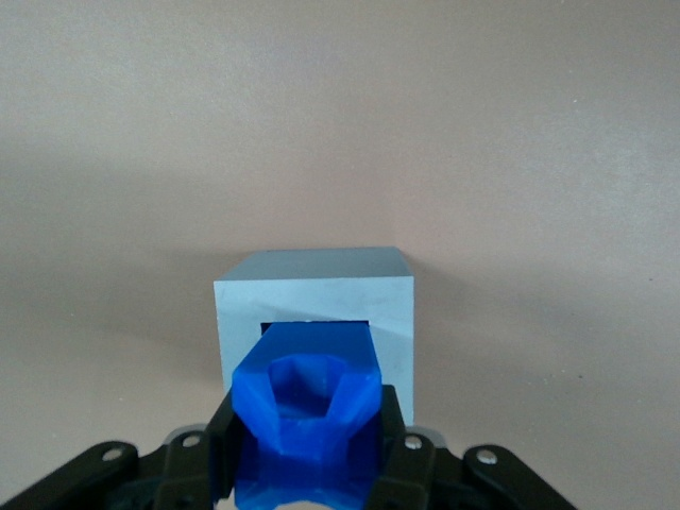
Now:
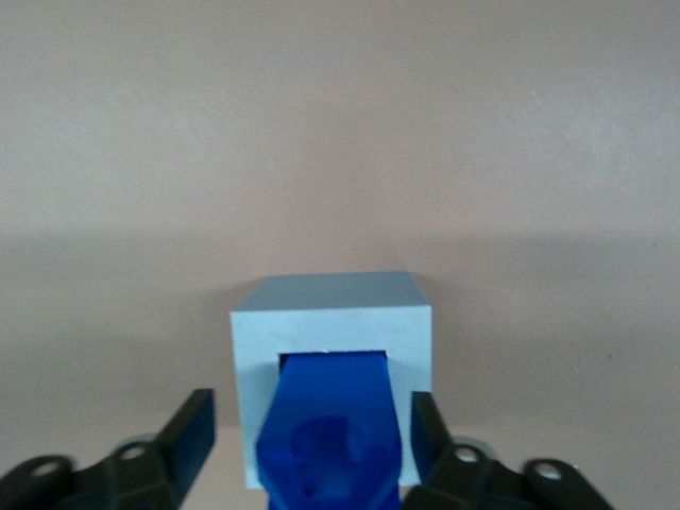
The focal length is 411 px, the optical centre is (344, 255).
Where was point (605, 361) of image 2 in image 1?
[574, 380]
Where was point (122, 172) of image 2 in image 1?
[147, 82]
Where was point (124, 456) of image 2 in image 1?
on the gripper
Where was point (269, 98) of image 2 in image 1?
[312, 42]
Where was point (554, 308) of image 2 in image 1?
[539, 318]
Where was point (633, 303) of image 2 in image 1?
[616, 330]
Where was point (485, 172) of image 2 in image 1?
[506, 169]
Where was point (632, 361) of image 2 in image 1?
[600, 386]
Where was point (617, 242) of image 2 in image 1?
[616, 268]
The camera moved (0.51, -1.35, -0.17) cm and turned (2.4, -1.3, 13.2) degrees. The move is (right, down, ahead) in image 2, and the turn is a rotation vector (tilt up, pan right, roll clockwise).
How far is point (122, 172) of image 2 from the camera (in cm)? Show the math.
In image 1: (147, 82)
Lens distortion: small
Without the rotation = (147, 82) rotated by (-2.4, 1.3, -13.2) degrees = (130, 150)
Parallax in y = 150 − 172 = -22 px
Pixels from centre = 150 − 255 = -105 px
Depth = (focal length × move down − pixels from centre × move ahead) ÷ parallax = (411 × (-1.35) − (-105) × (-0.17)) ÷ (-22) = (-554.85 − 17.85) ÷ (-22) = -572.7 ÷ (-22) = 26.0 cm
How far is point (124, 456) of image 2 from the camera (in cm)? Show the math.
In image 1: it moves with the camera, so can't triangulate
Estimated depth ≈ 9.9 cm
